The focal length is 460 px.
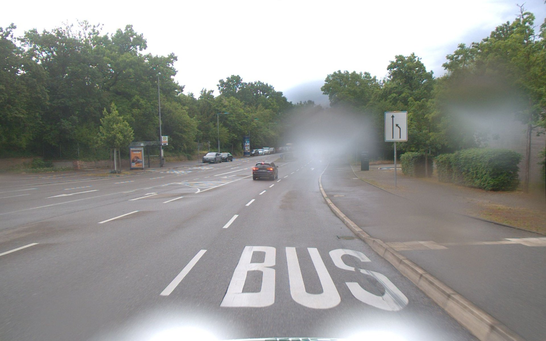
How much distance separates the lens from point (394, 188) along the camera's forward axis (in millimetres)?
25183

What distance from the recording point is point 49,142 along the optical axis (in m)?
44.9

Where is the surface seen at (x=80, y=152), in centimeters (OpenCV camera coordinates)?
(-1991, -148, 4643)

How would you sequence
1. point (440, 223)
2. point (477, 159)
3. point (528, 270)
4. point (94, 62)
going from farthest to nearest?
point (94, 62), point (477, 159), point (440, 223), point (528, 270)

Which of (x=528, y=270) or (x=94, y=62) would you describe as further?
(x=94, y=62)

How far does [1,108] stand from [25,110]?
2689 mm

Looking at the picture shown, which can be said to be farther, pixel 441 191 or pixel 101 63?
pixel 101 63

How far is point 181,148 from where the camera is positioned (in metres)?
73.2

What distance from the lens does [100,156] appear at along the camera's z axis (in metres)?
49.6

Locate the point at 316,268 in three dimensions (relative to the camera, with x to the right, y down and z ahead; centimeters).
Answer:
(60, 149, 713)

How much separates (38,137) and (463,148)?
131 feet

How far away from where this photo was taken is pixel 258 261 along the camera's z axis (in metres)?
7.57

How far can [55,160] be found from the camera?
1828 inches

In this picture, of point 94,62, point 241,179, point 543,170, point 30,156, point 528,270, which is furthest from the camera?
point 94,62

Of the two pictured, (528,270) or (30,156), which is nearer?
(528,270)

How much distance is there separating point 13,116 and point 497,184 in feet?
119

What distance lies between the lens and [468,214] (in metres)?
12.8

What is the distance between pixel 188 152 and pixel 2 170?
37868mm

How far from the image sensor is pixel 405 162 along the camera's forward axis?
38549 millimetres

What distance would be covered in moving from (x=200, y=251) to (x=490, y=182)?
16568mm

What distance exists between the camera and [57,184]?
28677 mm

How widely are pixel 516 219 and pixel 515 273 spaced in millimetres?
6149

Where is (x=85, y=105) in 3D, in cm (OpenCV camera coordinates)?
(-2070, -641, 4938)
